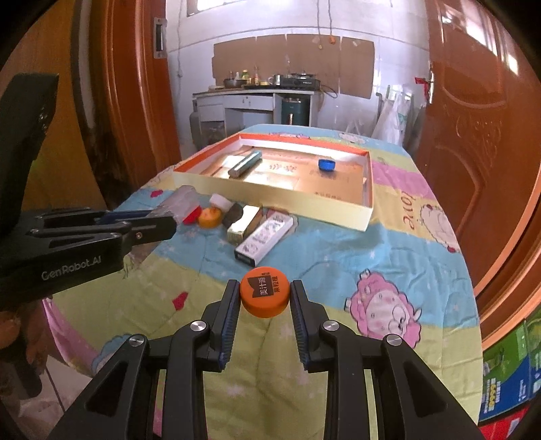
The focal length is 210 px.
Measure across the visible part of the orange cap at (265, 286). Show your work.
Actual size ≈ 3.1 cm
Opposite edges: (265, 266), (265, 318)
Apparent size = 318 − 266 = 52 px
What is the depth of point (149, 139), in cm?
33.5
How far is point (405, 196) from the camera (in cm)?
30.2
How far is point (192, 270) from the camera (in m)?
0.20
